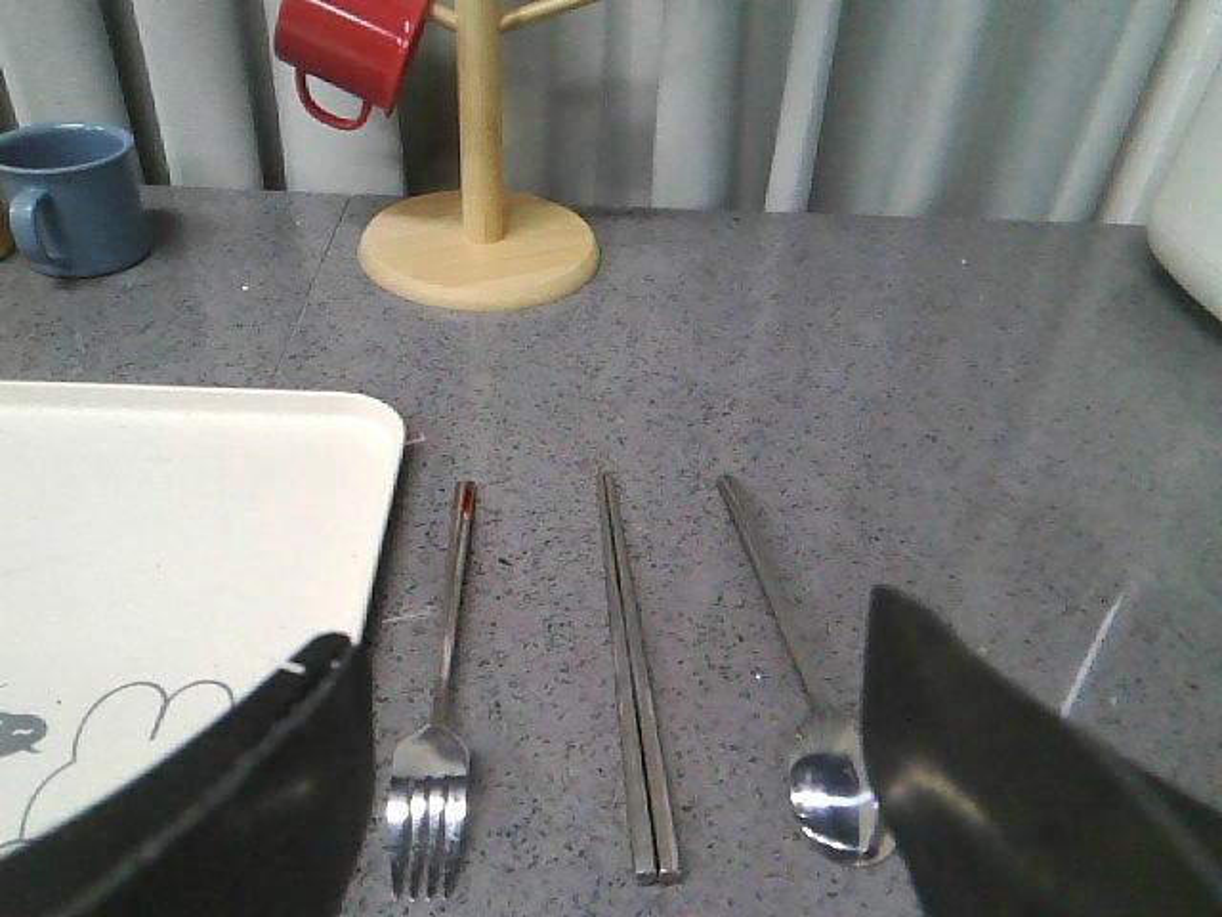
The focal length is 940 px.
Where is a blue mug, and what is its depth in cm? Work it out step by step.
Location: (79, 220)
Opposite edges: (59, 124), (86, 276)
Size in pixels = sqrt((86 - 59)^2 + (276 - 124)^2) = 154 px
Physical size: about 9.2 cm
Depth = focal length * physical size / size in pixels = 940 * 9.2 / 154 = 56.2 cm
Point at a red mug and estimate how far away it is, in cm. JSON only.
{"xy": [346, 42], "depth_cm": 50.2}
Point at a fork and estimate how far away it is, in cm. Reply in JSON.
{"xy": [430, 765], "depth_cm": 30.0}
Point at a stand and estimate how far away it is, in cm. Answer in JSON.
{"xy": [485, 247], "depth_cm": 58.1}
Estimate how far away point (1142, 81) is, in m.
0.650
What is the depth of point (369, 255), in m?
0.567
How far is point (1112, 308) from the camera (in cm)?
59.1
